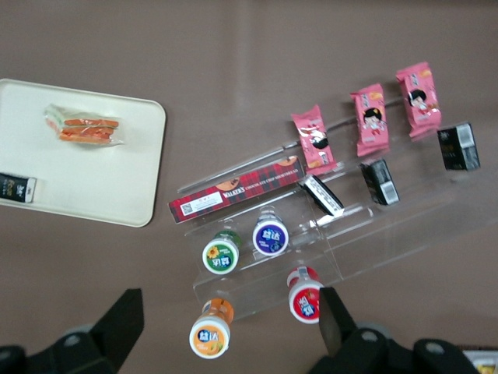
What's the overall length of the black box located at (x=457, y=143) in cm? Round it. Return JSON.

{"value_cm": 7}

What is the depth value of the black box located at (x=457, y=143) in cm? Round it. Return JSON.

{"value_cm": 46}

